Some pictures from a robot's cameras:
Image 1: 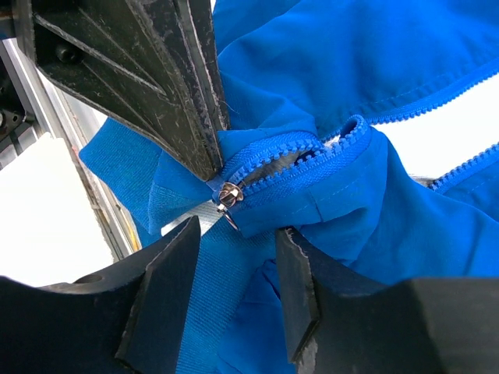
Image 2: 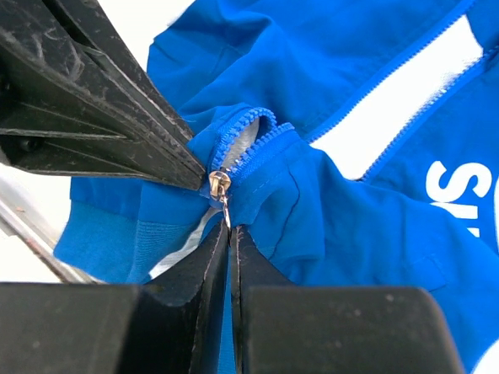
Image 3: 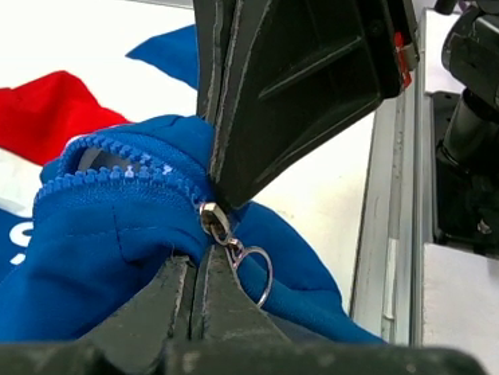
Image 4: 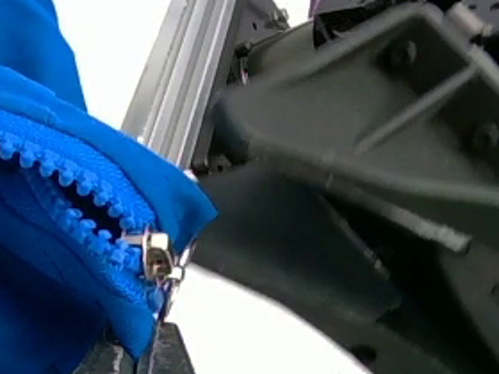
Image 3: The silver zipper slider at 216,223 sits 14.9 cm from the camera.
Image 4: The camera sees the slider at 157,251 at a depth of 12.5 cm.
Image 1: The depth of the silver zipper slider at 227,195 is 12.7 cm.
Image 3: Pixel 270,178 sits 16.6 cm from the camera.
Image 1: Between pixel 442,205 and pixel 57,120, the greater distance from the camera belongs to pixel 57,120.
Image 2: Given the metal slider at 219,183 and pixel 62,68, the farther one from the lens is the metal slider at 219,183.
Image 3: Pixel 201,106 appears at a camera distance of 16.9 cm.
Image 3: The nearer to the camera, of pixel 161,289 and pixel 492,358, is pixel 161,289.
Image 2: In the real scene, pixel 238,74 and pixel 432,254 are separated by 16.7 cm, point to point.
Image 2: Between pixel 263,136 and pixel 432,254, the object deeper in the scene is pixel 432,254.
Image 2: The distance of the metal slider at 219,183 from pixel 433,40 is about 23.7 cm.
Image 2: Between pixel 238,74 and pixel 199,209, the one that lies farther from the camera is pixel 238,74.
